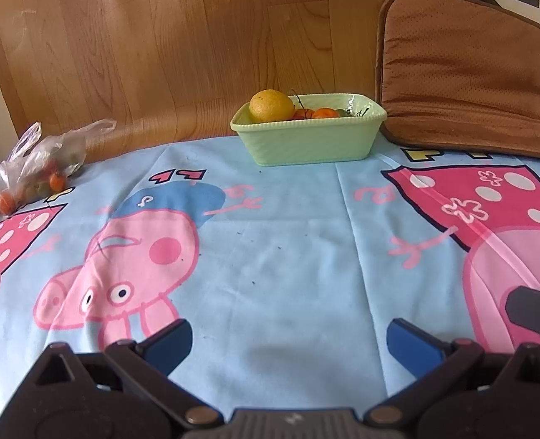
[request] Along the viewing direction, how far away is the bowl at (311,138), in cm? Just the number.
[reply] 31.3
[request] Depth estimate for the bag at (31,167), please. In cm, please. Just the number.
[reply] 38.5
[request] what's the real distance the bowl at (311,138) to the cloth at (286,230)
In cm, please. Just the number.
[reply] 11.9
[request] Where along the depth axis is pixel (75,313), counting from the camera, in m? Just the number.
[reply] 0.199
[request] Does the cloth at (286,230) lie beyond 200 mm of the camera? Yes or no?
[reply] Yes.
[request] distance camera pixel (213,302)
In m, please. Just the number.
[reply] 0.195
